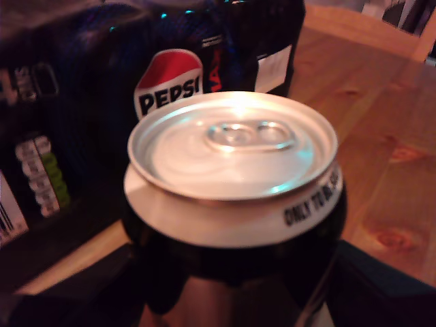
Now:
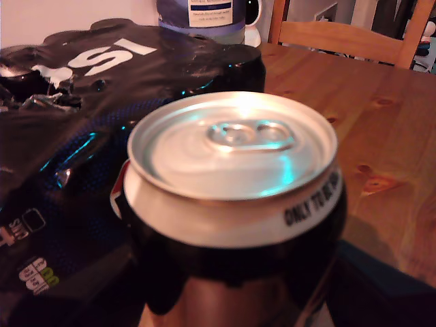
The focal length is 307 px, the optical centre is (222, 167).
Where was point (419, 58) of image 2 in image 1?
hidden
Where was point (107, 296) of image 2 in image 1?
on the gripper
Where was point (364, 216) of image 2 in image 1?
[394, 180]
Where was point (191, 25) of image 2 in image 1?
out of view
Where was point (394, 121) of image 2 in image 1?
[416, 103]
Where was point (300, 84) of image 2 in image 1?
[319, 59]
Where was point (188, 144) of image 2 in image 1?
moved
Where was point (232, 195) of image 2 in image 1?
moved
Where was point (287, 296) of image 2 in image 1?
on the gripper
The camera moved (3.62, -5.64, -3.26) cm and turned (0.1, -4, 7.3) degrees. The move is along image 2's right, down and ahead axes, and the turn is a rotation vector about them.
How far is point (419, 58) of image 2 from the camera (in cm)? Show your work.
Match in image 1: hidden, so can't triangulate
Depth ≈ 151.0 cm
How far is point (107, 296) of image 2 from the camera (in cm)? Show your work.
Match in image 1: it moves with the camera, so can't triangulate
Depth ≈ 8.8 cm
